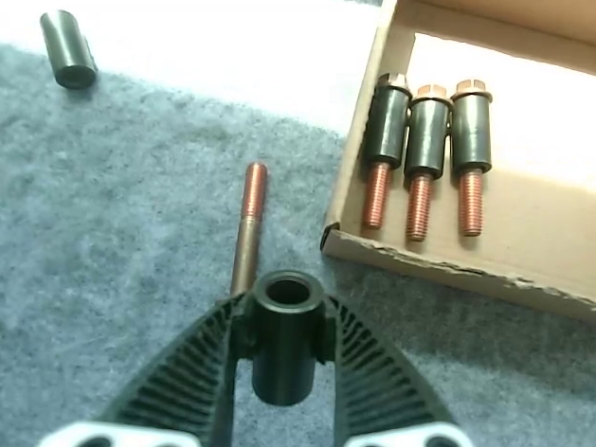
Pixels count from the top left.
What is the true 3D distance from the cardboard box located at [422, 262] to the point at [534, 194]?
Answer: My estimate is 95mm.
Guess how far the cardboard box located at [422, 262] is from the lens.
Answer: Its depth is about 152mm.
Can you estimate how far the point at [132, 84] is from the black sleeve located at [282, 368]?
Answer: Estimated: 167mm.
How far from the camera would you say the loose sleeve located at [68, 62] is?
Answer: I'd say 202mm.
